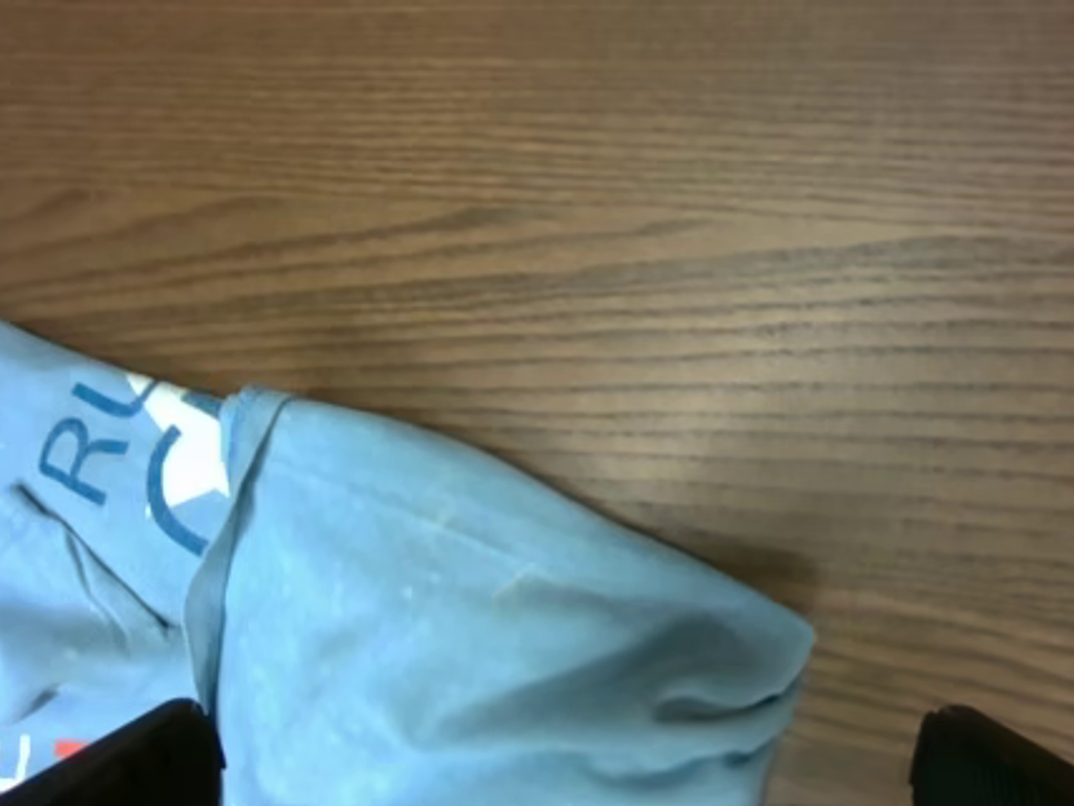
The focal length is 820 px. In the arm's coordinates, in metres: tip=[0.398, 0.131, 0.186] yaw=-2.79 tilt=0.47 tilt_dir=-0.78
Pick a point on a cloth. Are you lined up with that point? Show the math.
Cloth: pixel (79, 541)
Spot straight below the gripper: (681, 549)
Gap right in the picture ~ -0.240 m
Gap up in the picture ~ -0.006 m
Picture right, in the arm's axes = (cos(yaw), sin(yaw)) = (cos(-2.79), sin(-2.79)) = (-0.939, -0.344)
Picture up, in the arm's axes = (-sin(yaw), cos(yaw)) = (0.344, -0.939)
Move = gap right * picture right + gap up * picture up = -0.240 * (-0.939, -0.344) + (-0.006) * (0.344, -0.939) = (0.223, 0.088) m
New position = tip + move = (0.398, 0.131) + (0.223, 0.088) = (0.621, 0.219) m
Length of the move = sqrt(0.223**2 + 0.088**2) = 0.240 m
Lined up (within 0.02 m)? 0.240 >= 0.02, so no
